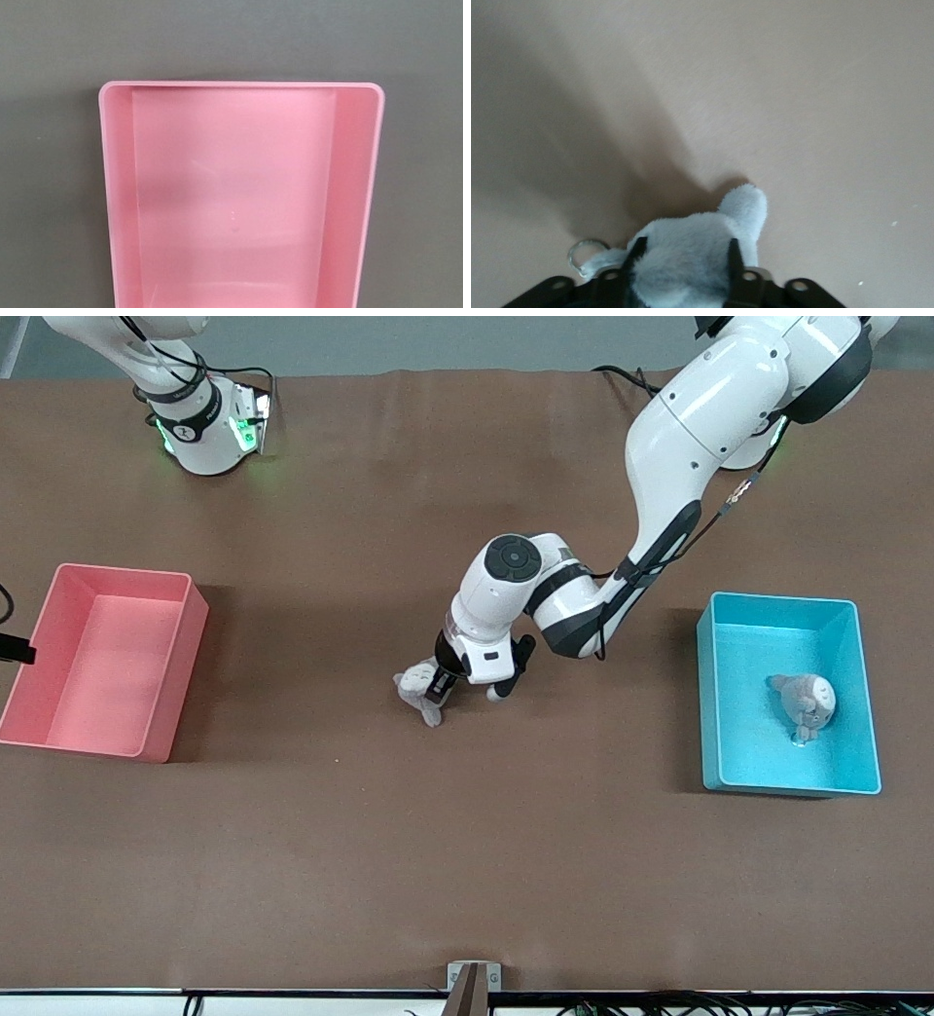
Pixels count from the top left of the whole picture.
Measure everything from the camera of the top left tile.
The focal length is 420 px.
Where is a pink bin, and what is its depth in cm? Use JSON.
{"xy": [354, 203], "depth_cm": 41.1}
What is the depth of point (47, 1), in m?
0.411
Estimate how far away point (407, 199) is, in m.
0.487
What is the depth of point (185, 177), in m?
0.473
